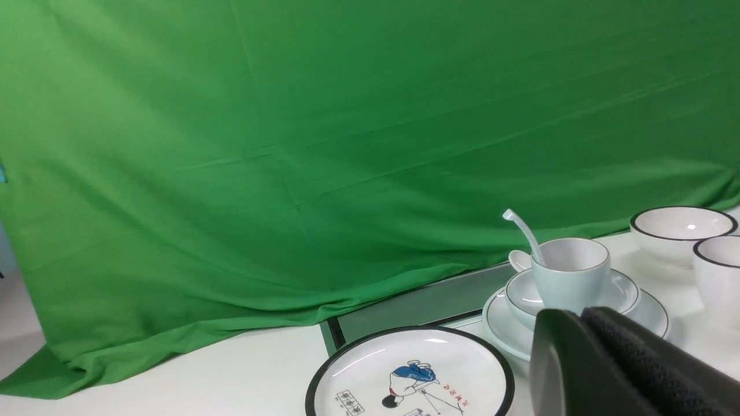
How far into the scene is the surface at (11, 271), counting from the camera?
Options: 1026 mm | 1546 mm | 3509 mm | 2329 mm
1026 mm
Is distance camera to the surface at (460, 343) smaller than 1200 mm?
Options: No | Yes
Yes
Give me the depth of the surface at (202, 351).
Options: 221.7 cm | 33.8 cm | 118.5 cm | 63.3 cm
63.3 cm
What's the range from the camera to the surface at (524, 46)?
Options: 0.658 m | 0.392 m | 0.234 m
0.658 m
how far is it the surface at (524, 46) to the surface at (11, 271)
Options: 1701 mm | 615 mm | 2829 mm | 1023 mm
1023 mm
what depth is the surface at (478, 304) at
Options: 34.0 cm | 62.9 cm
62.9 cm
